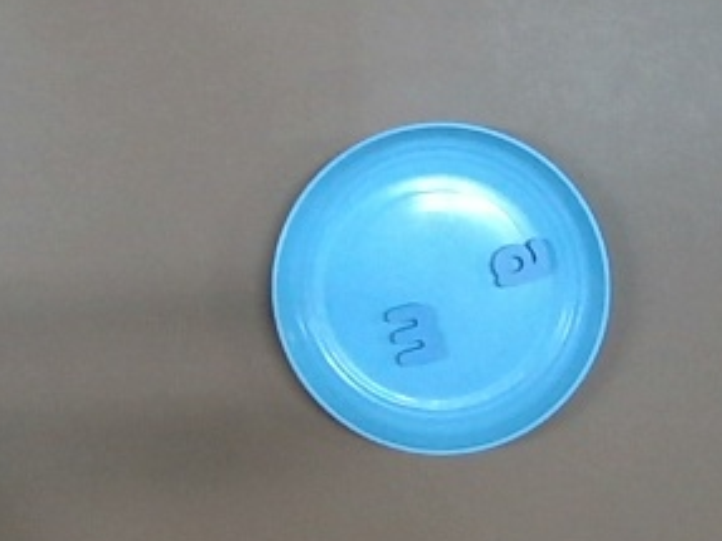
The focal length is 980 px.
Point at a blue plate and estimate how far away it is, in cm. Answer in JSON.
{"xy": [438, 262], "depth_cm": 58.9}
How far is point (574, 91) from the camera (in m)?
0.578
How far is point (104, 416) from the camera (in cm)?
62.8
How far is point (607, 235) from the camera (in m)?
0.582
